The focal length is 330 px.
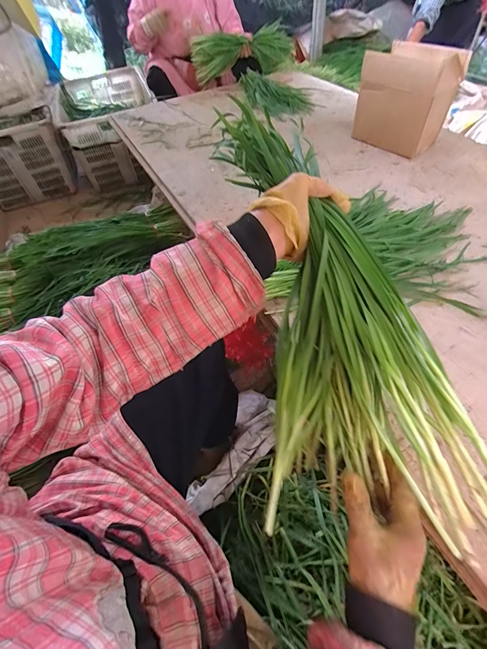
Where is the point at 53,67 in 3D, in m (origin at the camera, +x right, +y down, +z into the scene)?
(-0.990, -1.342, 1.682)

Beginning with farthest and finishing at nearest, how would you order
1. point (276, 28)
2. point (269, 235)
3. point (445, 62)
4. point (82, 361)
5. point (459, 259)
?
point (276, 28)
point (445, 62)
point (459, 259)
point (269, 235)
point (82, 361)

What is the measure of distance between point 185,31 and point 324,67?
93.7 centimetres

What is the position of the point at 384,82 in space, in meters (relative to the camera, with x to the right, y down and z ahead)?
(0.396, -0.680, 0.927)

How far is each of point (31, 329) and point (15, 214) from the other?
1744 millimetres

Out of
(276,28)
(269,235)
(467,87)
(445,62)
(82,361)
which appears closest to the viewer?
(82,361)

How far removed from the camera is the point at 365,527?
0.300 metres

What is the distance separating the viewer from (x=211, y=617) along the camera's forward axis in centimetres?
34.7

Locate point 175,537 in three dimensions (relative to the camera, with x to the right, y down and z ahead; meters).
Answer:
(-0.081, 0.254, 0.384)

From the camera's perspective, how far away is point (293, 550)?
1.651 feet

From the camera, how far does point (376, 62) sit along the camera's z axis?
90.5 centimetres

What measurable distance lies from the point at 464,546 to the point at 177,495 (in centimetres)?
33.0

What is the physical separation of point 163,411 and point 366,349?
0.340 metres

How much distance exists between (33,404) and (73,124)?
1.607 metres

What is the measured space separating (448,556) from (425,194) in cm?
79.1

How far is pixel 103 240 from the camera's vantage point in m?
1.017

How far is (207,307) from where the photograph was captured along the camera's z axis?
0.317 metres

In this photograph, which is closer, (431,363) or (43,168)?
(431,363)

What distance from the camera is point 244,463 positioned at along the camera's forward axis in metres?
0.657

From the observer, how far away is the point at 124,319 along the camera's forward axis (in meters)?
0.302

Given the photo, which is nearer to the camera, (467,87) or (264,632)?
(264,632)

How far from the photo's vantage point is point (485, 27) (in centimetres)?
191.1

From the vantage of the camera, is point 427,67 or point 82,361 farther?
point 427,67
